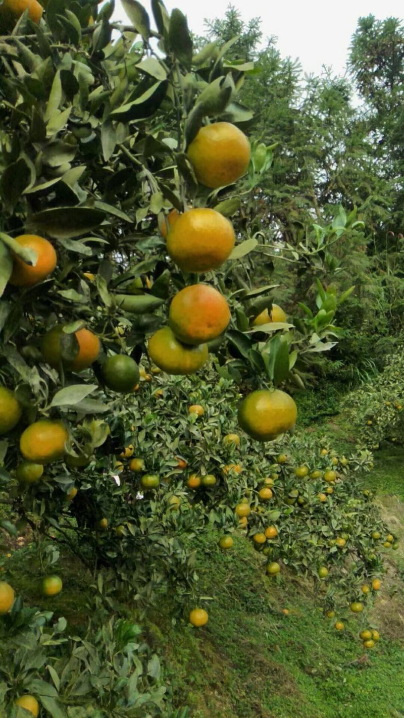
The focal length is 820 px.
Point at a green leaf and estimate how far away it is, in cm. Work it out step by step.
Location: (66, 221)
Endpoints: (27, 224), (104, 218)
Size in the image = √((104 − 27)² + (224 − 218)²) = 77 px
Actual size ≈ 7.8 cm
Depth = focal length × actual size / size in the image = 820 × 7.8 / 77 = 83.1 cm
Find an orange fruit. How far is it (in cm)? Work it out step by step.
Location: (200, 240)
Endpoints: (170, 257), (230, 222)
Size in the image = √((230 − 170)² + (257 − 222)²) = 69 px
Actual size ≈ 6.9 cm
Depth = focal length × actual size / size in the image = 820 × 6.9 / 69 = 82.0 cm
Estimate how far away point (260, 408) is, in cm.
97.6
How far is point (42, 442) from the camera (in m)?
0.901
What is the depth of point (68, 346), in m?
0.879
